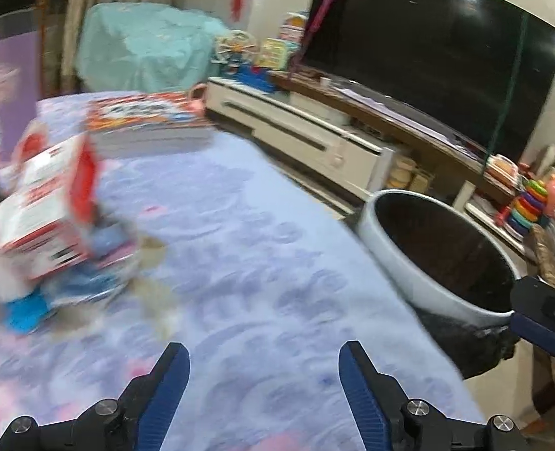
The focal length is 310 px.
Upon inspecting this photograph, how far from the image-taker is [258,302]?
0.643 feet

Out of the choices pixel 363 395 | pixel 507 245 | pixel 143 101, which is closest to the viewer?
pixel 363 395

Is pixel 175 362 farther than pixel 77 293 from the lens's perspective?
No

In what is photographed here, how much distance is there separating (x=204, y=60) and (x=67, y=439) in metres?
1.925

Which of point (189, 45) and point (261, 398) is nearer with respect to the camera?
point (261, 398)

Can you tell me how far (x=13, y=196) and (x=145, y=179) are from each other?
0.160 meters

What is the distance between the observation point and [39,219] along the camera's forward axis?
0.120 metres

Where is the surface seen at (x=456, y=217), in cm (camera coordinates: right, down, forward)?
(22.6, -1.7, 34.9)

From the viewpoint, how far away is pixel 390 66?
1191 mm

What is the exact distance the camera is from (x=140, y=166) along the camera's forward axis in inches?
12.26

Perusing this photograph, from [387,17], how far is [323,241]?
53.44 inches

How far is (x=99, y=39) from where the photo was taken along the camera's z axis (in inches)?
59.32

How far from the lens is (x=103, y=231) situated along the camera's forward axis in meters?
0.166

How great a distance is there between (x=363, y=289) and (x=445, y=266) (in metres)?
0.218

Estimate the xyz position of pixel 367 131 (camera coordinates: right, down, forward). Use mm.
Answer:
(405, -430, 1328)

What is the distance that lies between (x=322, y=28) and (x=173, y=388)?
157.1 cm

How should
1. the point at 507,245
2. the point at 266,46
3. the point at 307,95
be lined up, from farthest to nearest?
the point at 266,46
the point at 307,95
the point at 507,245

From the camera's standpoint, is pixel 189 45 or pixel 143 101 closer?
pixel 143 101

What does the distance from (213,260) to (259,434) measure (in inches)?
4.86

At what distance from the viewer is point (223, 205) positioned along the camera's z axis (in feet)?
0.901

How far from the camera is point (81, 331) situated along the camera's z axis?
144 mm

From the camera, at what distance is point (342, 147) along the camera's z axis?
128.2 cm

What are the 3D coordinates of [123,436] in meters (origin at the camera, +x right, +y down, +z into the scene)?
(-0.038, 0.051, 0.057)
